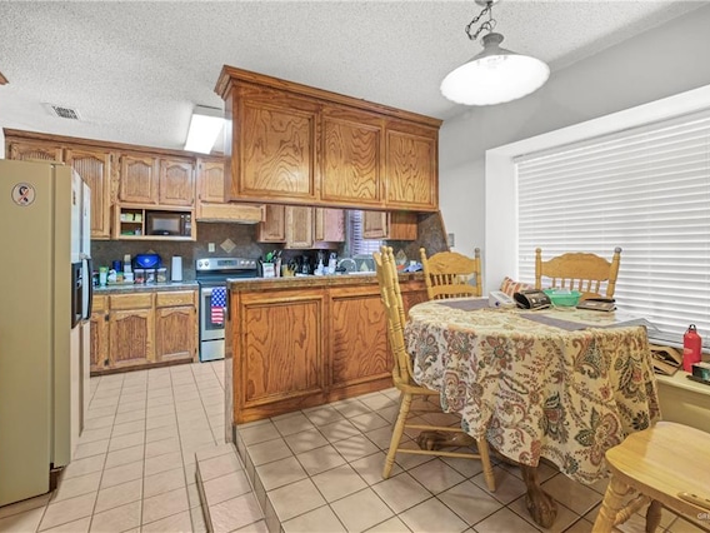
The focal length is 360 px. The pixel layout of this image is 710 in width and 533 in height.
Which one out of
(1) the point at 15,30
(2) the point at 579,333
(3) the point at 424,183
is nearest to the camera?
(2) the point at 579,333

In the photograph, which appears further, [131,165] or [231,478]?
[131,165]

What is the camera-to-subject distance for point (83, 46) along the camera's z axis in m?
2.12

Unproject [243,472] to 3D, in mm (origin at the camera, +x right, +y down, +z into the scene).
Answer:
(-581, 1074, 1914)

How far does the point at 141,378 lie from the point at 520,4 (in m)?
4.21

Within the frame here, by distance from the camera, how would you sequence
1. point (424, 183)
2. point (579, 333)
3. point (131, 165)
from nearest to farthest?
point (579, 333), point (424, 183), point (131, 165)

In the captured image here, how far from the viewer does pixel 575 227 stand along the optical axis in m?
2.56

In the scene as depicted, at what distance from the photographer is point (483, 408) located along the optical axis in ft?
4.24

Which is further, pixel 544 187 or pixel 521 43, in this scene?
pixel 544 187

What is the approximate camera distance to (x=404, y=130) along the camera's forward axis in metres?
3.15

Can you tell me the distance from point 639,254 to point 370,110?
85.6 inches

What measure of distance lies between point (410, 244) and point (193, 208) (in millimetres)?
2593

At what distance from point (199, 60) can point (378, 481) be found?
256cm

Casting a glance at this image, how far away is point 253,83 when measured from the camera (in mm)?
2454

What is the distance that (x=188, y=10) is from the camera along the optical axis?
1.81m

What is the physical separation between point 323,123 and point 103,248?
10.4 ft

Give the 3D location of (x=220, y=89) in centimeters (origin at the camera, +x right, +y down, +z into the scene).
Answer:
(-93, -123, 256)

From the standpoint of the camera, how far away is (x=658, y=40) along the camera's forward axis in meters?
1.84

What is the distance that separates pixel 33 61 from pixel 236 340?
210 cm

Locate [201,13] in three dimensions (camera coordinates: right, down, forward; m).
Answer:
(-0.76, -1.26, 1.83)

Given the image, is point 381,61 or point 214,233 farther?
point 214,233

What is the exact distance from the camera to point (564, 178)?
2626mm

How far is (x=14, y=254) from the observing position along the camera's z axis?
6.01ft
